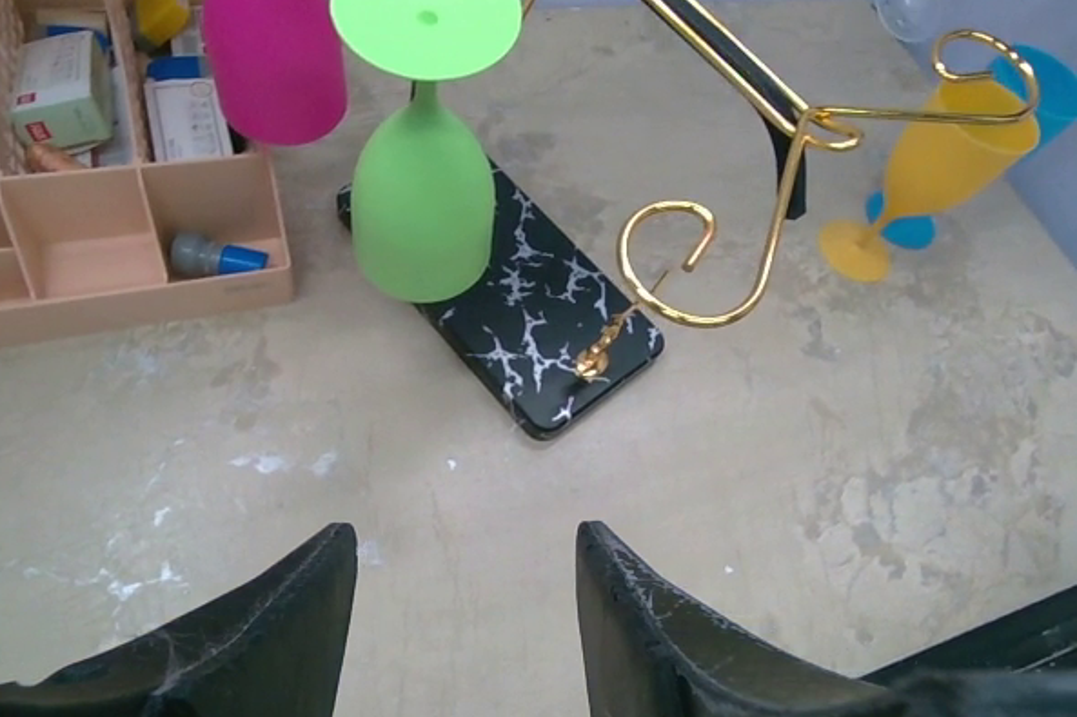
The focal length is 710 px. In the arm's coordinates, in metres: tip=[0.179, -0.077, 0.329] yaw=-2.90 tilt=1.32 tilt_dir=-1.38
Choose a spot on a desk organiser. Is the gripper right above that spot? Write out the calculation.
Desk organiser: at (26, 256)
Going straight down, the gripper lands at: (396, 699)
Gap right in the image ≈ -0.254 m
Gap up in the image ≈ 0.253 m
Image right, in the arm's axes = (cos(yaw), sin(yaw)) = (cos(-2.90), sin(-2.90)) = (-0.971, -0.239)
Image up, in the arm's axes = (-sin(yaw), cos(yaw)) = (0.239, -0.971)
Move = gap right × image right + gap up × image up = -0.254 × (-0.971, -0.239) + 0.253 × (0.239, -0.971) = (0.307, -0.185) m
Target = tip + move = (0.179, -0.077) + (0.307, -0.185) = (0.486, -0.262) m
Length of the move = √(0.307² + (-0.185)²) = 0.358 m
Lined up (within 0.02 m)? 0.358 ≥ 0.02, so no
